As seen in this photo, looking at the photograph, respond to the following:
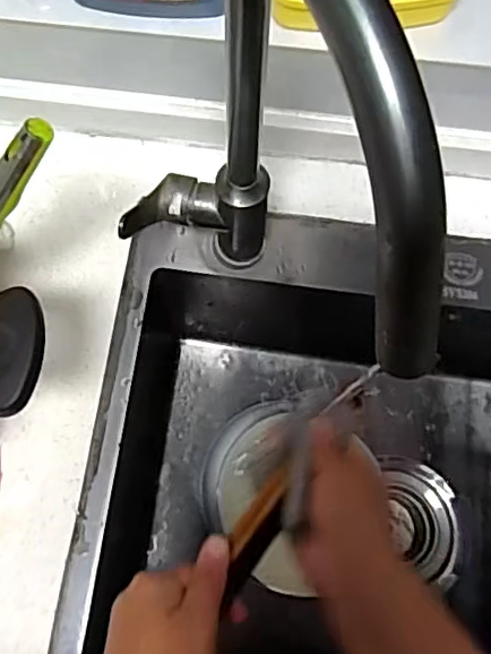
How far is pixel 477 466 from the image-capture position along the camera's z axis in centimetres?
87.0

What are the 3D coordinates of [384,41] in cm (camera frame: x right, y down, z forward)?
(4.2, -8.6, 19.1)

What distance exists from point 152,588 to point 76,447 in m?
0.166

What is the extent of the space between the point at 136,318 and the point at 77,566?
194 mm

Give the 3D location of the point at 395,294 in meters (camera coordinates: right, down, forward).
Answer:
(0.051, -0.013, 0.237)

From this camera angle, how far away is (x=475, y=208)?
61.8 cm

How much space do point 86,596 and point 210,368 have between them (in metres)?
0.307

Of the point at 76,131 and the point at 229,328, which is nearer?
the point at 76,131

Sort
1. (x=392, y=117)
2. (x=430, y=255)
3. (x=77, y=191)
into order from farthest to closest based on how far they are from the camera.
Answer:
(x=77, y=191), (x=430, y=255), (x=392, y=117)

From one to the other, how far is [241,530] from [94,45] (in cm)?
41.7

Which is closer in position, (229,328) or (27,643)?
(27,643)

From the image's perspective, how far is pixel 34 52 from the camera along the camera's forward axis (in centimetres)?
57.7

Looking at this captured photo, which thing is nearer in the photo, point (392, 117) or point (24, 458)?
point (392, 117)

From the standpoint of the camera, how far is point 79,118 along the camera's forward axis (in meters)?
0.611

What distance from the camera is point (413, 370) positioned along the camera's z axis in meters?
0.266

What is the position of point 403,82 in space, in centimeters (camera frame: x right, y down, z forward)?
(4.7, -7.4, 19.4)

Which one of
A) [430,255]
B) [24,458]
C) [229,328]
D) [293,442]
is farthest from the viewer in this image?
[229,328]

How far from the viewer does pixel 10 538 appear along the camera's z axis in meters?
0.528

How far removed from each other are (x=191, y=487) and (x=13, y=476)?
0.791 feet

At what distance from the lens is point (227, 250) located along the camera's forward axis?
575 mm

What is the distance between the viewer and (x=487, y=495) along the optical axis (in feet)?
2.847

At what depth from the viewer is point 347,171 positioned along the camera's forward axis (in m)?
0.618

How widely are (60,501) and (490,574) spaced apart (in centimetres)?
54.3
